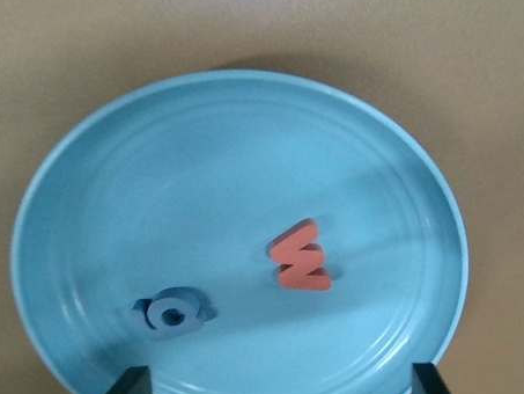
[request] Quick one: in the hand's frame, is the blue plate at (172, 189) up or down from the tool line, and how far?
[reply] up by 6.4 centimetres
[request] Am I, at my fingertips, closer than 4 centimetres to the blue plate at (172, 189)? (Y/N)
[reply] N
